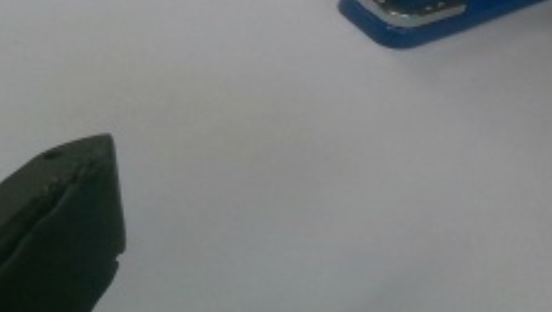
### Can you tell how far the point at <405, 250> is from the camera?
Depth: 0.179 m.

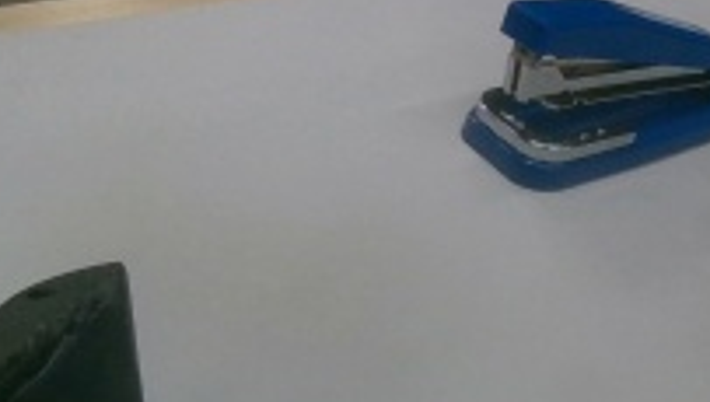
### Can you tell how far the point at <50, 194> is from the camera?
Depth: 0.273 m.

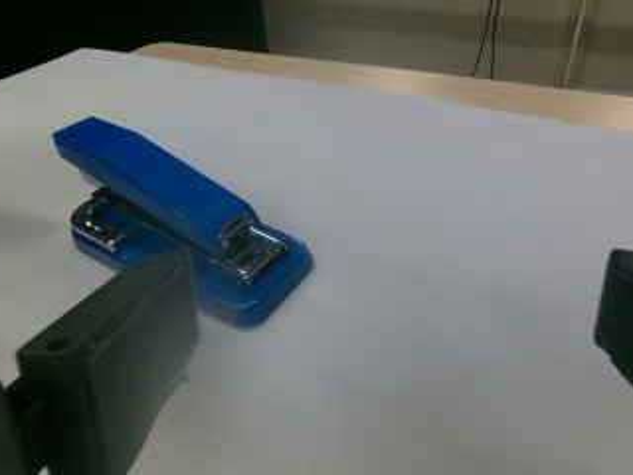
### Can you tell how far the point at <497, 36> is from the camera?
Depth: 1.224 m.

